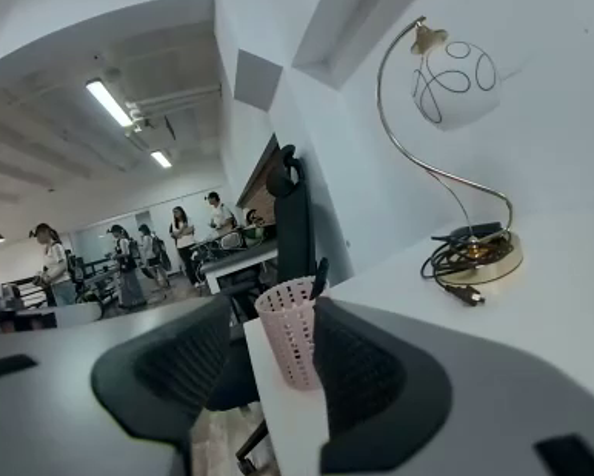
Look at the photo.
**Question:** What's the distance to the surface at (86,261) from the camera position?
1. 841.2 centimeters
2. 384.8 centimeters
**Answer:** 2

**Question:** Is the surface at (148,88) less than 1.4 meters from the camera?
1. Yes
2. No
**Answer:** 2

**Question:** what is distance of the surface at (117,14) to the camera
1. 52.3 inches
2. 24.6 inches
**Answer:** 2

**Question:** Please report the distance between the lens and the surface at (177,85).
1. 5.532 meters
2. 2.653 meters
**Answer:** 2

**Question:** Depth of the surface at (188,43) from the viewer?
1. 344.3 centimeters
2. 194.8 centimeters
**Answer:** 2

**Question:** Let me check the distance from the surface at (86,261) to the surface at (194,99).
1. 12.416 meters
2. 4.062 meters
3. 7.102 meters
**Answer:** 2

